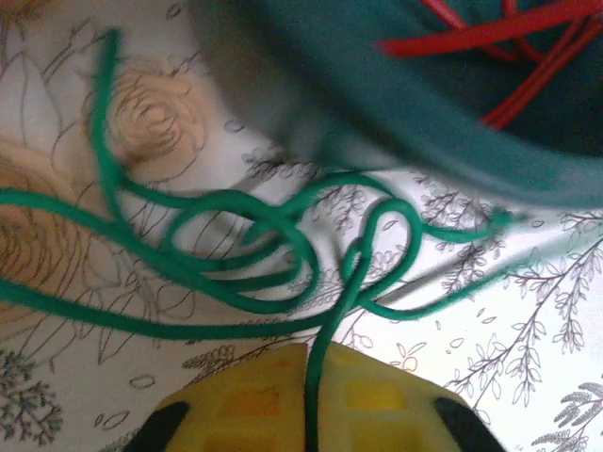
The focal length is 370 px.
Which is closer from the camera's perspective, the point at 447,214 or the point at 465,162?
the point at 465,162

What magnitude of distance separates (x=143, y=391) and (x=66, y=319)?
0.02m

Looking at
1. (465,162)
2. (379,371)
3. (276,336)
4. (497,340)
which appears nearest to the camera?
(465,162)

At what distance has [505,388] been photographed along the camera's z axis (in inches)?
4.78

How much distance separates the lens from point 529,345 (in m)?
0.12

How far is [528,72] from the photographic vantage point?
11.2 cm

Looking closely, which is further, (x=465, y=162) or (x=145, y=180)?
(x=145, y=180)

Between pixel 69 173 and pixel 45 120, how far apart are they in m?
0.01

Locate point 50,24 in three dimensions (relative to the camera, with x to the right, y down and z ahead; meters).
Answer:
(-0.055, -0.044, 0.079)

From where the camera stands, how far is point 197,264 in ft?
0.29

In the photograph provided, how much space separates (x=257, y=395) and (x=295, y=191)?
1.96 inches

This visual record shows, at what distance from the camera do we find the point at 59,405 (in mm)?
81

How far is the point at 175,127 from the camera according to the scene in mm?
87

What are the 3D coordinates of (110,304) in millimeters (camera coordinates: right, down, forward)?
(-45, 18, 84)

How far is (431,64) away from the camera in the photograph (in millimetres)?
104

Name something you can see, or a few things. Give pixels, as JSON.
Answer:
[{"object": "green cable", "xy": [245, 245]}]

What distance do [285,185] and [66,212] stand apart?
51mm

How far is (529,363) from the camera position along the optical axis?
0.12 m
